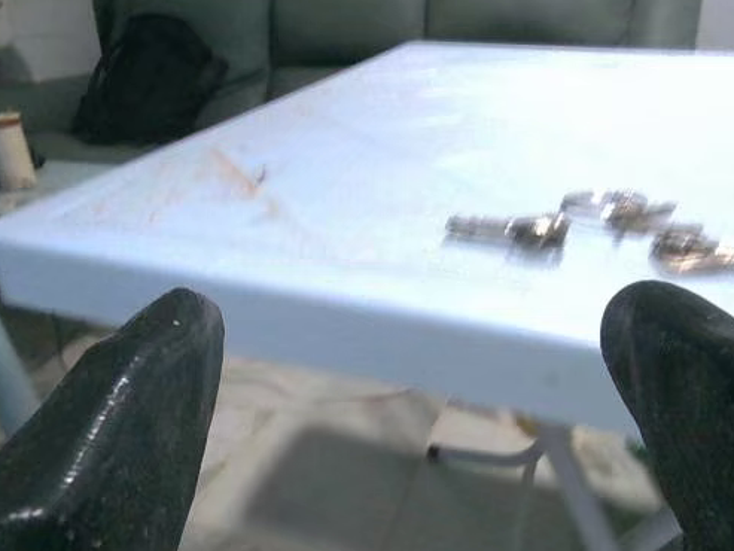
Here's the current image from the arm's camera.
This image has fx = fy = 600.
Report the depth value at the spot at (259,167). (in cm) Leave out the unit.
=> 41.5
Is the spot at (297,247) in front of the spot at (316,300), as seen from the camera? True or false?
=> False.
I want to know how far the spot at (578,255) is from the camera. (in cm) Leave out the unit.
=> 27.3
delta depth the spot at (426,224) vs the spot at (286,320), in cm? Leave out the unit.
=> 5.7
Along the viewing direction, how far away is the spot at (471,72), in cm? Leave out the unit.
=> 73.8
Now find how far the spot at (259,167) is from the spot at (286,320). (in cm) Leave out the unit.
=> 18.8
